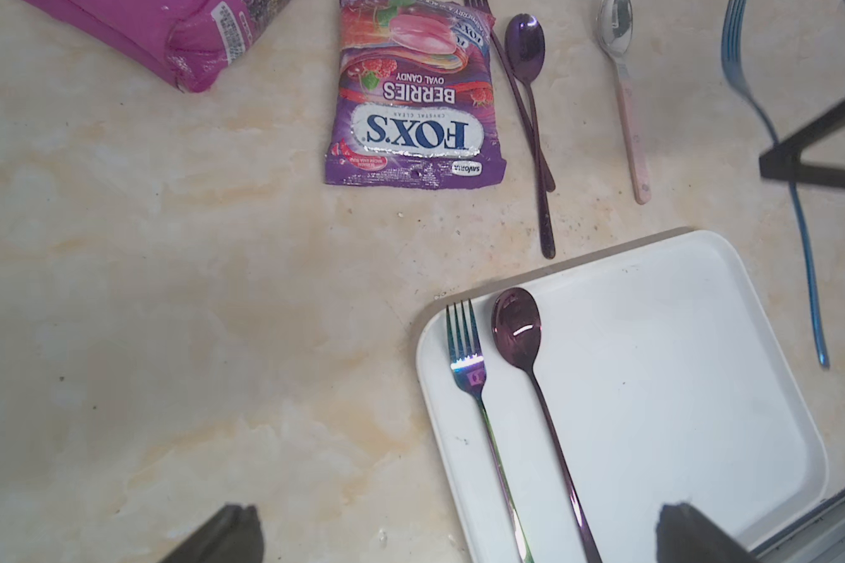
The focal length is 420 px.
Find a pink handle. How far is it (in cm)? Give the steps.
Position in the image: (629, 123)
Edges: (620, 62), (644, 203)
Span in the image = sqrt((644 - 620)^2 + (203 - 62)^2) = 143 px
Actual span ≈ 13.5 cm
Depth = focal length * actual span / span in the image = 420 * 13.5 / 143 = 39.7 cm
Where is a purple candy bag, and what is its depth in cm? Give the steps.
Position in the image: (415, 129)
Edges: (339, 84), (492, 94)
Span in the image = sqrt((492 - 339)^2 + (94 - 84)^2) = 153 px
Actual span ≈ 11.3 cm
Depth = focal length * actual span / span in the image = 420 * 11.3 / 153 = 31.0 cm
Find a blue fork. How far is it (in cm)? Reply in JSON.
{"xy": [731, 36], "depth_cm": 47.5}
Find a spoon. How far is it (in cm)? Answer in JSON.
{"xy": [516, 312], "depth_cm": 28.7}
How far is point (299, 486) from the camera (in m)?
0.244
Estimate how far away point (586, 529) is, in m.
0.280
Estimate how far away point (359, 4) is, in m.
0.311
